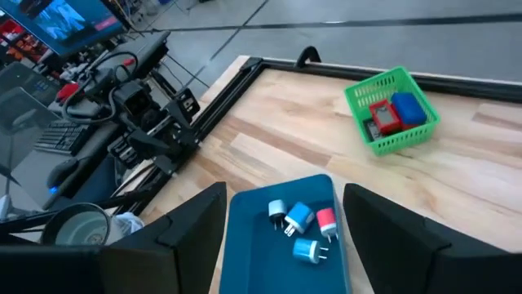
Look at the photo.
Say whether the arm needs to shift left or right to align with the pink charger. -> right
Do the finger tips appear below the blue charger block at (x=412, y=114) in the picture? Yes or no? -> yes
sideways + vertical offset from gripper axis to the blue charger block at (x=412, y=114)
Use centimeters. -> right 23.6 centimetres and down 4.4 centimetres
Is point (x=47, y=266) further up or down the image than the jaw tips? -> down
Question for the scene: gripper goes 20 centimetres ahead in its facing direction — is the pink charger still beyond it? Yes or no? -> yes
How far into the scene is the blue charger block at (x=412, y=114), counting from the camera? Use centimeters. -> ~42.9 centimetres
